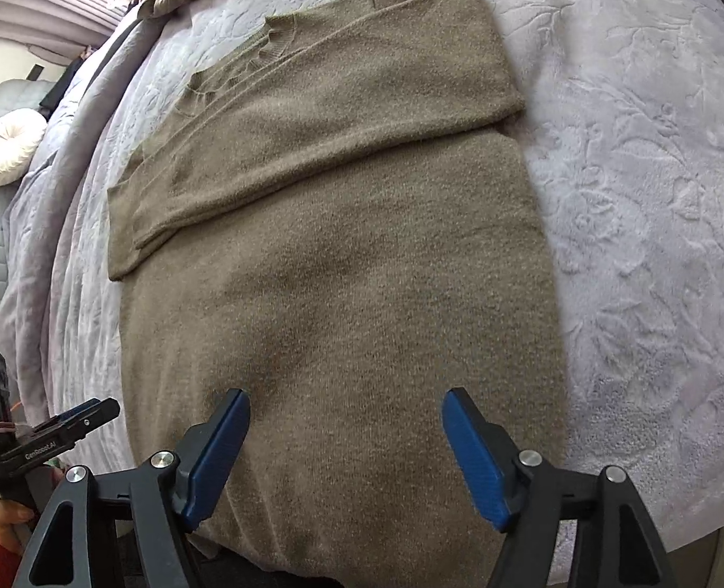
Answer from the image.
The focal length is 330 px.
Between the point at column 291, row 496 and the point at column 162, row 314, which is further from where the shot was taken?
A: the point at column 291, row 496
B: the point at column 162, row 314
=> B
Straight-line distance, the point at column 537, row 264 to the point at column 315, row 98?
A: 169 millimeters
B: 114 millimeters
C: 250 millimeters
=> A
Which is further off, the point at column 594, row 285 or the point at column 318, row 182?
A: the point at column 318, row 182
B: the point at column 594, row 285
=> A
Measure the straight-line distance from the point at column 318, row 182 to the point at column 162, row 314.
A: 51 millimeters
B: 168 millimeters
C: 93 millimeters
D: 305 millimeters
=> B
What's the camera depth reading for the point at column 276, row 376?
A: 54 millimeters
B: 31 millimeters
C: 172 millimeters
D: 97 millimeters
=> C
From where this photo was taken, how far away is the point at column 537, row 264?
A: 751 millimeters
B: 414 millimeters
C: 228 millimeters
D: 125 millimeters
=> D
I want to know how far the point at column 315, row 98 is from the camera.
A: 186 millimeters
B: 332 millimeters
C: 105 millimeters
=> A
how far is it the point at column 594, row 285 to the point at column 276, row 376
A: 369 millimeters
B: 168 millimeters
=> B
